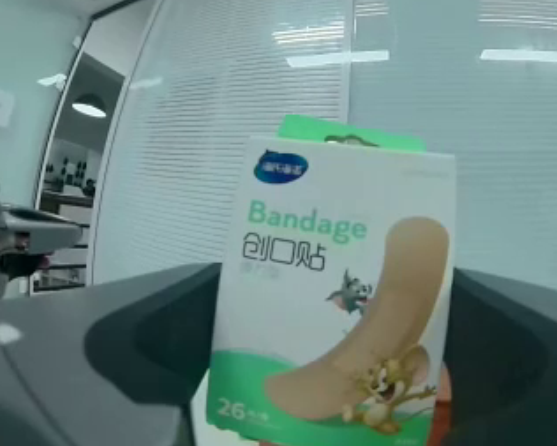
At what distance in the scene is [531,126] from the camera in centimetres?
50.6

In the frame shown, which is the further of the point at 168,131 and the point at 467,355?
the point at 168,131

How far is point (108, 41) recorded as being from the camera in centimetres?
149.4

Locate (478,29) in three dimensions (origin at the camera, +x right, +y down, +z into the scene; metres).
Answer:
(0.630, -0.582, 0.535)

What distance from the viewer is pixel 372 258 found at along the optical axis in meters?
0.07

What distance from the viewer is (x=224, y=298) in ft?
0.28

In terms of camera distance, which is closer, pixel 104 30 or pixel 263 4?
pixel 263 4

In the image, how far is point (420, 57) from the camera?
24.61 inches

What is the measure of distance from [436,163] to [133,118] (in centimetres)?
135.2

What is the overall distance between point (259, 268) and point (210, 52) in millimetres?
1163

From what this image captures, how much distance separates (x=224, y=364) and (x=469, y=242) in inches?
28.67

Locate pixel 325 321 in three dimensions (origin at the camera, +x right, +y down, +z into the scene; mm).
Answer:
(12, 28, 76)

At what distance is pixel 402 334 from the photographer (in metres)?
0.07

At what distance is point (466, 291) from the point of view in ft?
0.22

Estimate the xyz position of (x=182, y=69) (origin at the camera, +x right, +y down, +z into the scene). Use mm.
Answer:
(-445, -632, 1017)

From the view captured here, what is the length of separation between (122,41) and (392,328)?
6.954 feet

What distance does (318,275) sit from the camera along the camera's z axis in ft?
0.25

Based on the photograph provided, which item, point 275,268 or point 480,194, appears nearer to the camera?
point 275,268

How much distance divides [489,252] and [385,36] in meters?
0.74

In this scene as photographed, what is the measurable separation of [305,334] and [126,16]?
7.256 ft

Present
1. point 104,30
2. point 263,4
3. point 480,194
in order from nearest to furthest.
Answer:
1. point 480,194
2. point 263,4
3. point 104,30

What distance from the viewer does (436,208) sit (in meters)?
0.07

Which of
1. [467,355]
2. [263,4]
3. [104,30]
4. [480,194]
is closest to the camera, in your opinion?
[467,355]
